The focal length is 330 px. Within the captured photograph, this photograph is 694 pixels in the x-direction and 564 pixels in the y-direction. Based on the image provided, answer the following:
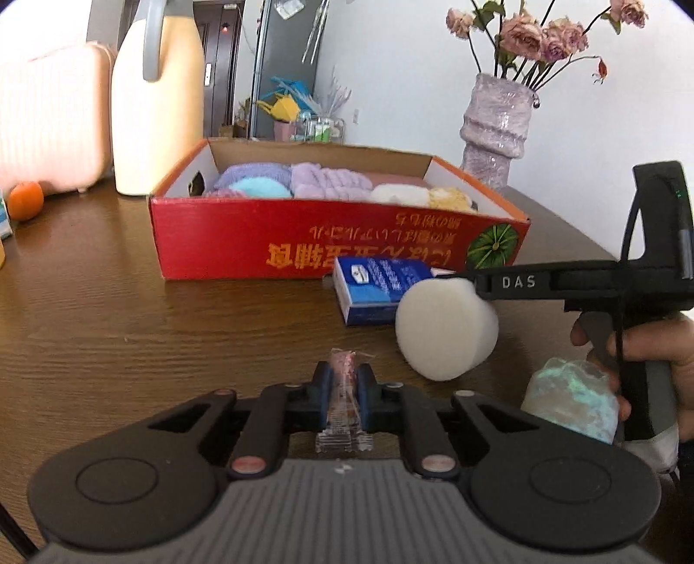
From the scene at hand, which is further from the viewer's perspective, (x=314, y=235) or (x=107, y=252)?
(x=107, y=252)

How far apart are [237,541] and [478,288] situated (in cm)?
16.3

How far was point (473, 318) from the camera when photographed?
16.2 cm

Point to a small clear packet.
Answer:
(343, 411)

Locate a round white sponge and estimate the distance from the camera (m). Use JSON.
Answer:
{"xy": [447, 329], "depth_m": 0.172}

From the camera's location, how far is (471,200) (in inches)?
14.14

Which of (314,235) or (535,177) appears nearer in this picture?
(314,235)

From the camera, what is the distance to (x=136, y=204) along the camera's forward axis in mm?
342

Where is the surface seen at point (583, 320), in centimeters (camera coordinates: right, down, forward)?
(14.0, 1.8, 15.2)

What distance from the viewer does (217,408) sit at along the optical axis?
7.9cm

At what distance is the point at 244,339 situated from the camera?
199 mm

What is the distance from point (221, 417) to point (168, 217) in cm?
17.1

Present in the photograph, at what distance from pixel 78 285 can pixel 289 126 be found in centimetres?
238.5

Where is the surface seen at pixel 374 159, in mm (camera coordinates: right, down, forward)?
(42, -182, 426)

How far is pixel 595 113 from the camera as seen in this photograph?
1.517 ft

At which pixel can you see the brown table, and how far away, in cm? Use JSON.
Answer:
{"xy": [129, 326], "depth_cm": 18.8}

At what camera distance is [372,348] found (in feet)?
0.688

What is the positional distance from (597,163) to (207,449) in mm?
776

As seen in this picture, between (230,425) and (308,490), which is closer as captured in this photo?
(308,490)

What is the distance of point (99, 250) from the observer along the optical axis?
25.2 centimetres
